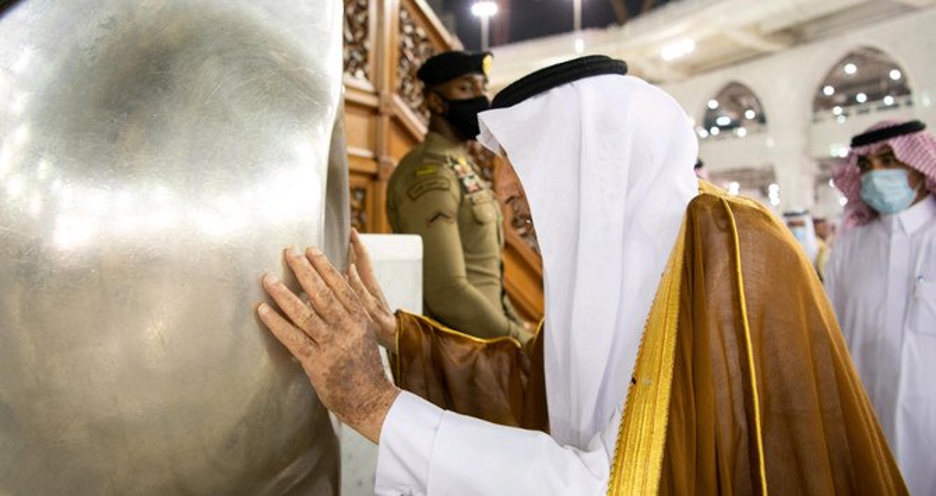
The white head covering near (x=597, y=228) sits 111.7cm from the camera.
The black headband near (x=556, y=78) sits 120.6cm from the camera.
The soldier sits 194.0cm from the camera.
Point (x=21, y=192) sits 81.4cm from the camera.
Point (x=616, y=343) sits 111.3cm from the camera.
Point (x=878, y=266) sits 243.7cm from the camera.
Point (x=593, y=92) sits 117.2cm from the camera.
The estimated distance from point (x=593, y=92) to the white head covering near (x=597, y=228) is 19.7cm.
